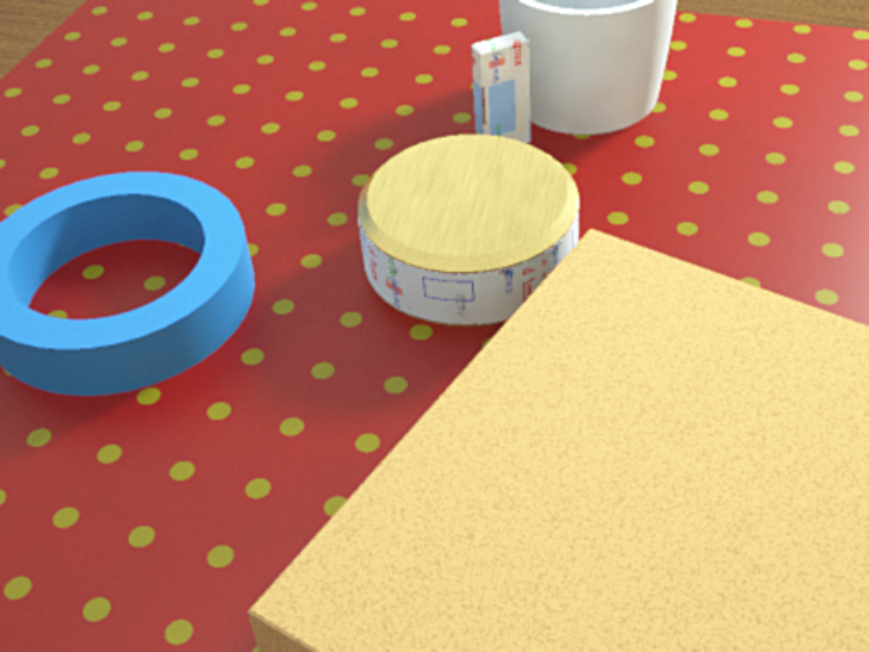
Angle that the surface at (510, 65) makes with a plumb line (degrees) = 0
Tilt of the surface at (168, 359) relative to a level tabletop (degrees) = 90
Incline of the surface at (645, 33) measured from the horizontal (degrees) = 87
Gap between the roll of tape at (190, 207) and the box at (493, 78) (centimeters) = 12
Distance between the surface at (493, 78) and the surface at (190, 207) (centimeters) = 14
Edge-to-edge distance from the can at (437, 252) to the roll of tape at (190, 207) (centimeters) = 4
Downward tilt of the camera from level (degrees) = 43
